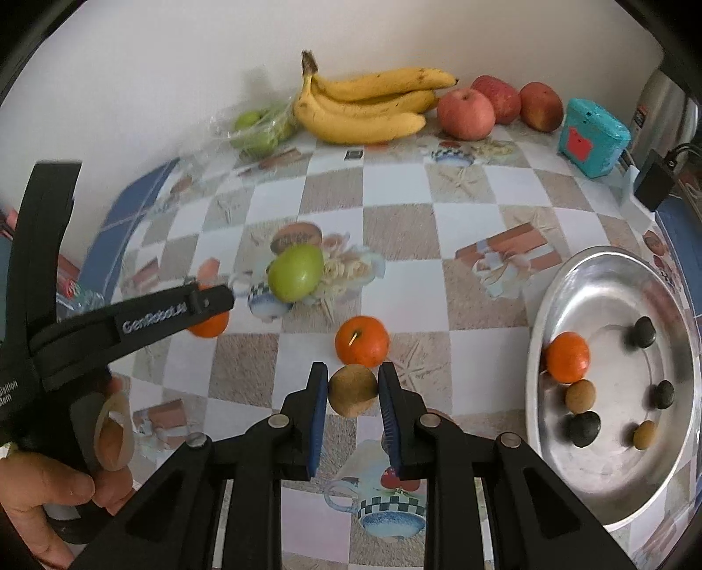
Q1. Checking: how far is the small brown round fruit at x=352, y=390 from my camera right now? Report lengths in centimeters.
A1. Approx. 11.9 centimeters.

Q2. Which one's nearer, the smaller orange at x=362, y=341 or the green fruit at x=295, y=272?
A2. The smaller orange.

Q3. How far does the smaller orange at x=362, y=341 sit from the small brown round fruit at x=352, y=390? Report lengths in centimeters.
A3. Approx. 5.4 centimeters.

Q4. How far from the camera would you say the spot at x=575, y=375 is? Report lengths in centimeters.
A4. Approx. 13.0 centimeters.

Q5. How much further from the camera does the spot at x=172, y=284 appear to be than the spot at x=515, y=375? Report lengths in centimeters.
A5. Approx. 10.5 centimeters.

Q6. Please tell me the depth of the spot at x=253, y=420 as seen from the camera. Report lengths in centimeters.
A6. Approx. 19.0 centimeters.

